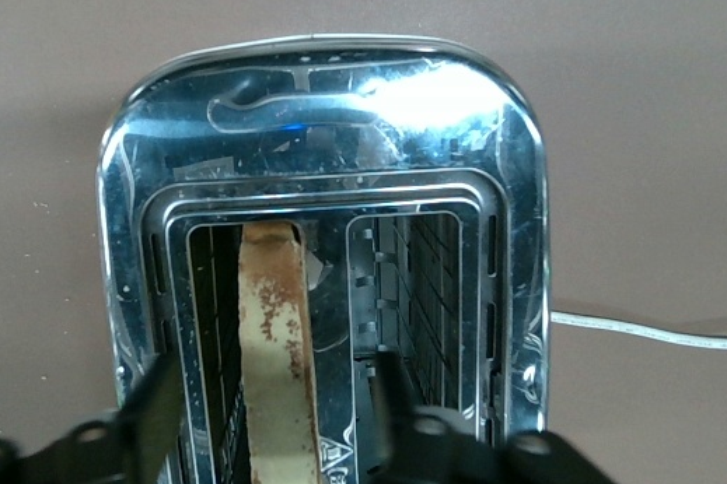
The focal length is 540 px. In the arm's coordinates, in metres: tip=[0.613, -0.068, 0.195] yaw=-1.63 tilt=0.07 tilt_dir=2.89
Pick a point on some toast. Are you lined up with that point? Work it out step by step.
Toast: pixel (275, 358)
Going straight down, the gripper lands at: (275, 376)
Gap right in the picture ≈ 0.001 m
Gap up in the picture ≈ 0.013 m
Picture right, in the arm's axes = (cos(yaw), sin(yaw)) = (cos(-1.63), sin(-1.63)) = (-0.059, -0.998)
Picture up, in the arm's axes = (-sin(yaw), cos(yaw)) = (0.998, -0.059)
Move = gap right × picture right + gap up × picture up = 0.001 × (-0.059, -0.998) + 0.013 × (0.998, -0.059) = (0.013, -0.002) m
New position = tip + move = (0.613, -0.068) + (0.013, -0.002) = (0.626, -0.070) m
Length of the move = √(0.013² + (-0.002)²) = 0.013 m
Lined up (within 0.02 m)? 0.013 < 0.02, so yes
